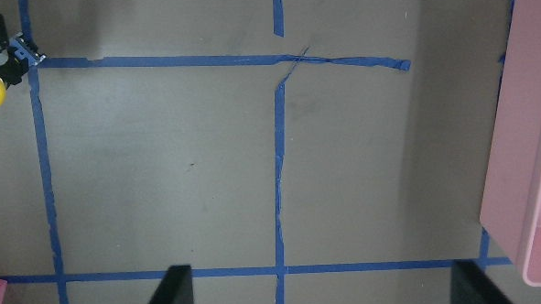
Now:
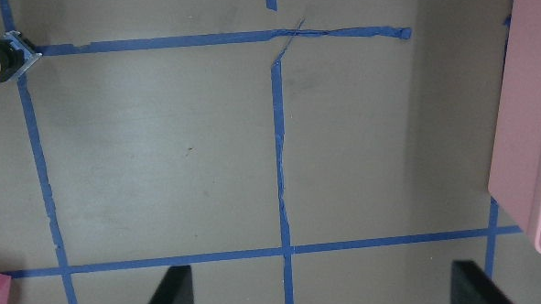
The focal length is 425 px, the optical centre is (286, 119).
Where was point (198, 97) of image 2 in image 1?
[203, 115]
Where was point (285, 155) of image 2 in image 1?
[283, 175]
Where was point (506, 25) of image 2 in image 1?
[501, 62]
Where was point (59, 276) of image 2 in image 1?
[55, 284]
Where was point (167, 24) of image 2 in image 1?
[179, 44]
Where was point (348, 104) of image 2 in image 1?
[347, 130]
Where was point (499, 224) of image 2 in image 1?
[489, 255]
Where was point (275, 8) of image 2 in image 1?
[281, 35]
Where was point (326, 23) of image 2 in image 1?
[329, 51]
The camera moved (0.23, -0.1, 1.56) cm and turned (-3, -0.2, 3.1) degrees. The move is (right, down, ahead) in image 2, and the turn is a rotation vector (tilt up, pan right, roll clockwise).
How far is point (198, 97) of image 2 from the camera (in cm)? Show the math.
Match in image 1: (203, 115)
Lens distortion: small
Without the rotation = (203, 115) rotated by (3, 0.2, -3.1) degrees = (204, 97)
Parallax in x = 204 − 198 = 6 px, too small to triangulate
Depth by eye ≈ 42.2 cm
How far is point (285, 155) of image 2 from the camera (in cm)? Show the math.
Match in image 1: (283, 175)
Lens distortion: small
Without the rotation = (283, 175) rotated by (3, 0.2, -3.1) degrees = (287, 153)
Parallax in x = 287 − 285 = 2 px, too small to triangulate
Depth by eye ≈ 44.5 cm
